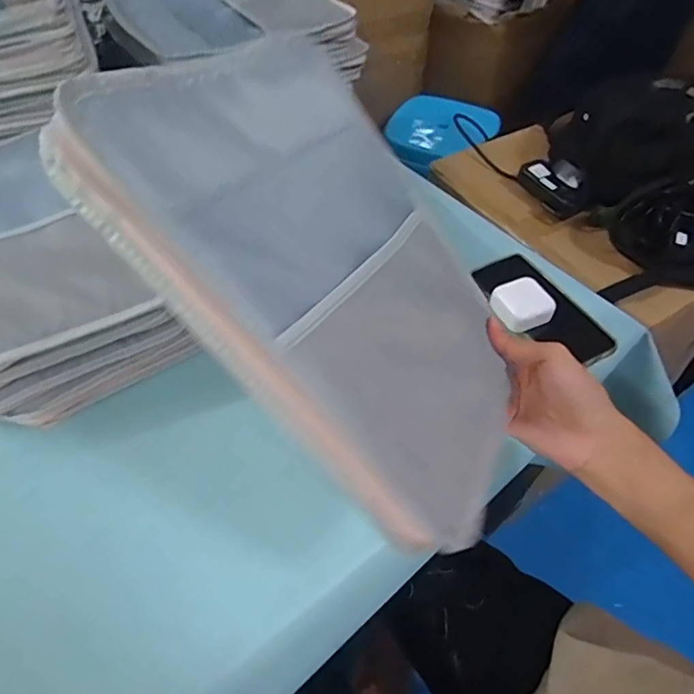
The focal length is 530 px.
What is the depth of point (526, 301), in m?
0.55
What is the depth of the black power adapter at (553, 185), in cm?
75.9
